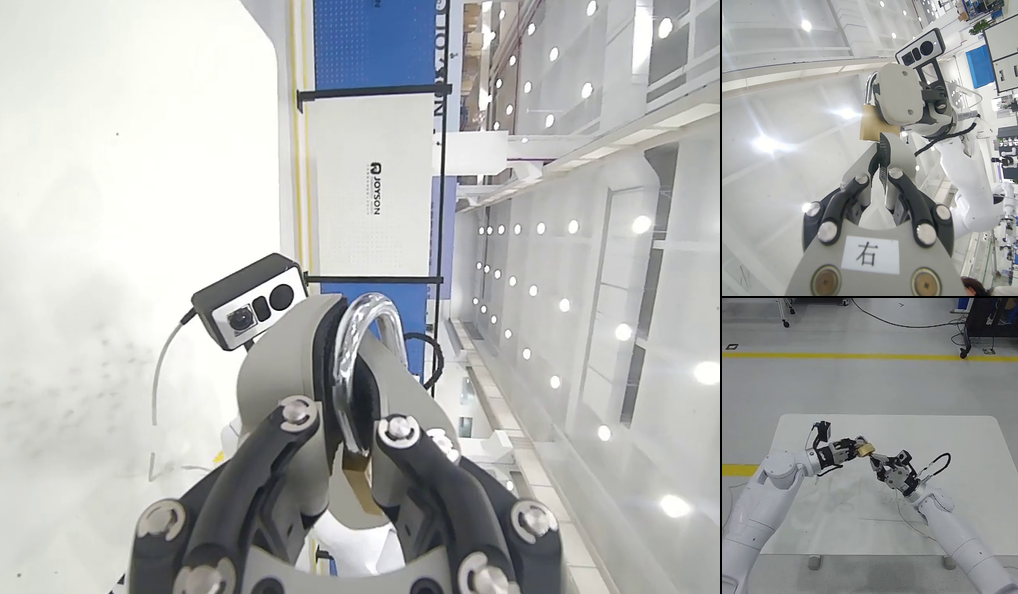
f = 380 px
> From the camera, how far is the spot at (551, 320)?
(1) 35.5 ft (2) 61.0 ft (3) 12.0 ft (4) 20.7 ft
4
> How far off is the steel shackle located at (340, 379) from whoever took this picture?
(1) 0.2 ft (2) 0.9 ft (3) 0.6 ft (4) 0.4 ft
4
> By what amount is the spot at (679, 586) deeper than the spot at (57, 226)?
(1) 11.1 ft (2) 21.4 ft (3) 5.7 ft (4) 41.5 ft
1
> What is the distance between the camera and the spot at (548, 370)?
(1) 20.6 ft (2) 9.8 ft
1
